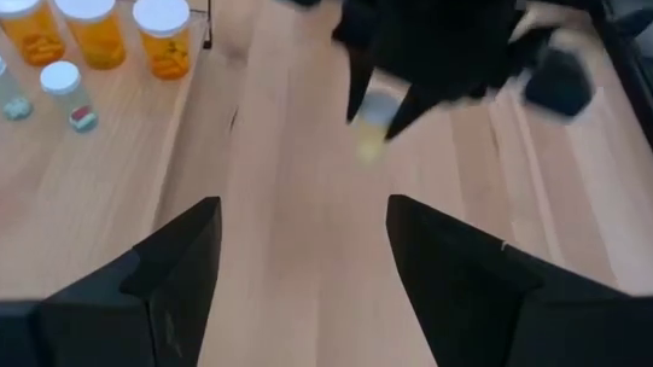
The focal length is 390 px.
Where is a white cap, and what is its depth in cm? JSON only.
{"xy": [161, 9], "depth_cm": 32.1}
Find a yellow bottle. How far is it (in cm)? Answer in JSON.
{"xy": [86, 0], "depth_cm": 31.4}
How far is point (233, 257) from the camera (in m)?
0.337
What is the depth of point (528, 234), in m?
0.377
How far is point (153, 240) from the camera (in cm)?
7.6
